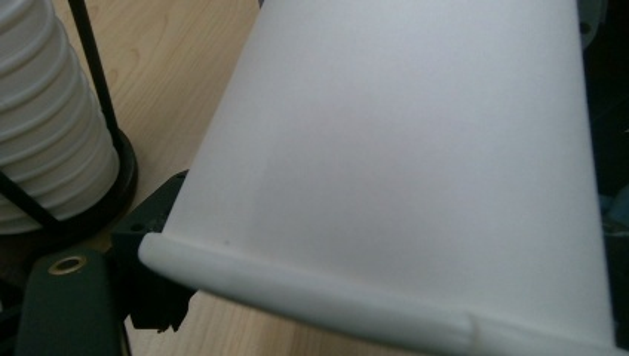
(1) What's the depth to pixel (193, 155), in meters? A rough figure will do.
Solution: approximately 0.24 m
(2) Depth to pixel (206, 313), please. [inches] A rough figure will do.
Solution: approximately 7 in
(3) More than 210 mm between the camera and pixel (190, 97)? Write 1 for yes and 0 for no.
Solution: 1
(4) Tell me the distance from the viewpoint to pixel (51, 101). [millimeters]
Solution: approximately 140 mm
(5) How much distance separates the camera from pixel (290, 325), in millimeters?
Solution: approximately 190 mm
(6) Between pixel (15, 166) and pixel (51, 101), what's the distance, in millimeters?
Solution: approximately 33 mm
